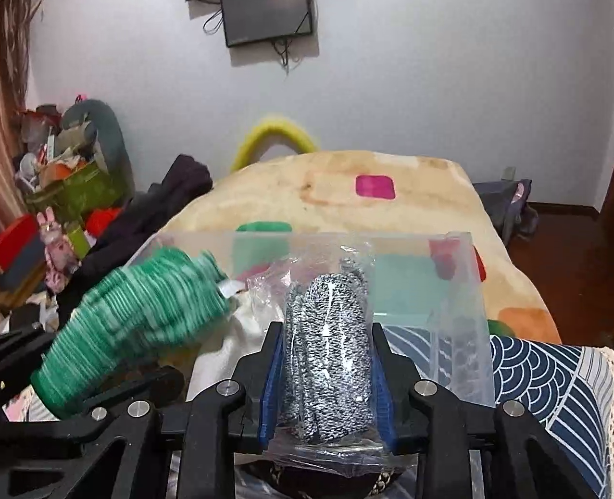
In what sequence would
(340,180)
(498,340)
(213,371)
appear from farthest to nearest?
(340,180)
(498,340)
(213,371)

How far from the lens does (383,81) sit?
1163 millimetres

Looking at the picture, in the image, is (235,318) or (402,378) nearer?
(402,378)

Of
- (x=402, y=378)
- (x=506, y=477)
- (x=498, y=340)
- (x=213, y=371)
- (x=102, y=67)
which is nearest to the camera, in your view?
(x=506, y=477)

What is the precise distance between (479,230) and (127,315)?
1.858 ft

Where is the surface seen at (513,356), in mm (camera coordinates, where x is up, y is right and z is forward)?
(-71, 138, 155)

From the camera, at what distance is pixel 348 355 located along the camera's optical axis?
0.311 feet

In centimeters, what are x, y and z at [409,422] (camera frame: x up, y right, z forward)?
(-4.5, 2.6, 6.5)

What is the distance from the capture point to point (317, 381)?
93 millimetres

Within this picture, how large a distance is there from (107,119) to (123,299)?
1.679 meters

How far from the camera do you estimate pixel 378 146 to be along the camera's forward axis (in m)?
1.358

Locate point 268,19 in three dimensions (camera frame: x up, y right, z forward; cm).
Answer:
(97.3, -17.7, 97.6)

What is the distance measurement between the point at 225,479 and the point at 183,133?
1.625 m

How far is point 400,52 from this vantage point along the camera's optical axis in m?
1.061

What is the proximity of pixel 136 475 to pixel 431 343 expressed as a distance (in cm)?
19.3

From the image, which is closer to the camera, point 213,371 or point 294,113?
point 213,371

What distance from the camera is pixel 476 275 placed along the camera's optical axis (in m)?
0.135

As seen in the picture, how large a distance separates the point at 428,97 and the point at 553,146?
821mm

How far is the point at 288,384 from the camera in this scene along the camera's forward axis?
96 millimetres

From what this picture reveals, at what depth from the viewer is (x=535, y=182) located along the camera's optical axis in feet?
4.333

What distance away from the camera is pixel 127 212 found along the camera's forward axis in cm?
80.7

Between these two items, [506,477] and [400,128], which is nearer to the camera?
[506,477]

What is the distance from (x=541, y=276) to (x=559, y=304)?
17.5 centimetres
